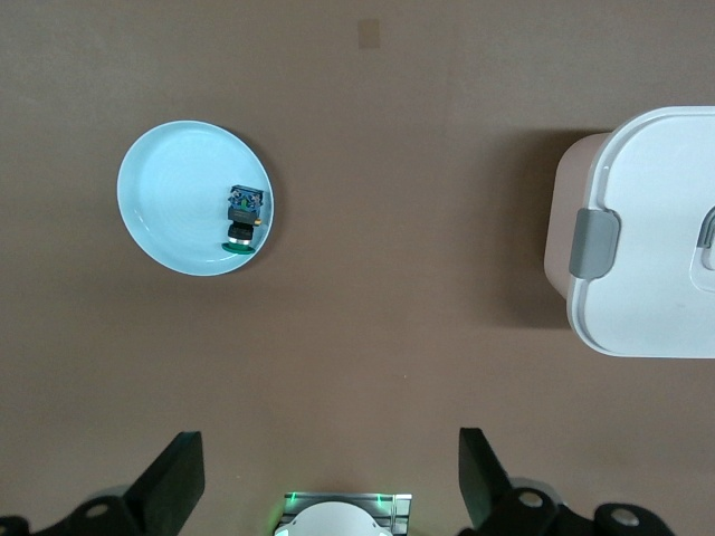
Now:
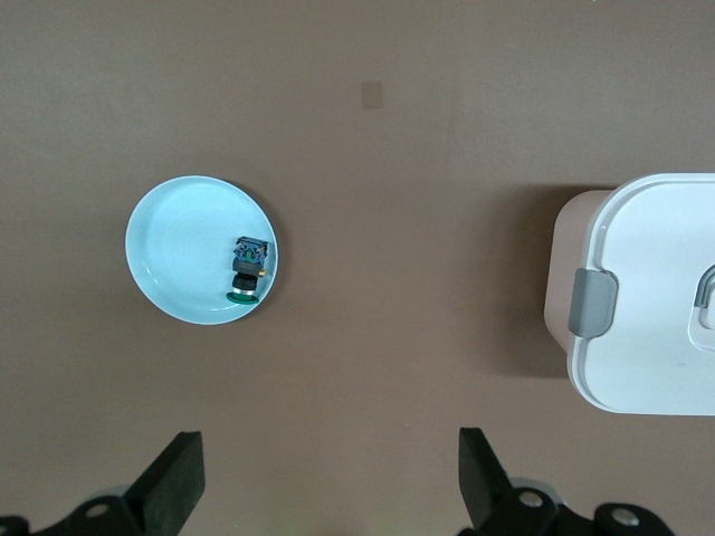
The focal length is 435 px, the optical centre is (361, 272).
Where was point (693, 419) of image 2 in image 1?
[688, 368]
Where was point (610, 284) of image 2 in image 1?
[612, 223]
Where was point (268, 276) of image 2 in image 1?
[264, 225]
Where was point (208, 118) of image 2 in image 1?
[198, 60]
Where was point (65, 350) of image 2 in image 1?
[60, 303]
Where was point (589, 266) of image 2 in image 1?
[591, 205]
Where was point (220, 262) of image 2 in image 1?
[215, 212]
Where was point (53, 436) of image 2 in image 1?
[53, 390]
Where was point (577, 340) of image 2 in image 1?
[577, 282]
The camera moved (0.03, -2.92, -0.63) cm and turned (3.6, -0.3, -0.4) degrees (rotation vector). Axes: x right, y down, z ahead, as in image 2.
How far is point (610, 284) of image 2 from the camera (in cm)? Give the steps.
Match in image 1: (612, 223)
Lens distortion: small
Without the rotation = (612, 223) rotated by (-3.6, 0.3, 0.4) degrees = (614, 252)
Parallax in y = 252 − 284 = -32 px
Pixels from centre = 252 − 272 = -20 px
Depth = (focal length × move down − pixels from centre × move ahead) ÷ parallax = (435 × (-2.92) − (-20) × (-0.63)) ÷ (-32) = (-1270.2 − 12.6) ÷ (-32) = -1282.8 ÷ (-32) = 40.1 cm
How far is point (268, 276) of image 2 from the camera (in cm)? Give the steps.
Match in image 1: (264, 225)
Lens distortion: small
Without the rotation = (264, 225) rotated by (-3.6, 0.3, 0.4) degrees = (267, 252)
Parallax in y = 252 − 276 = -24 px
Pixels from centre = 252 − 272 = -20 px
Depth = (focal length × move down − pixels from centre × move ahead) ÷ parallax = (435 × (-2.92) − (-20) × (-0.63)) ÷ (-24) = (-1270.2 − 12.6) ÷ (-24) = -1282.8 ÷ (-24) = 53.4 cm
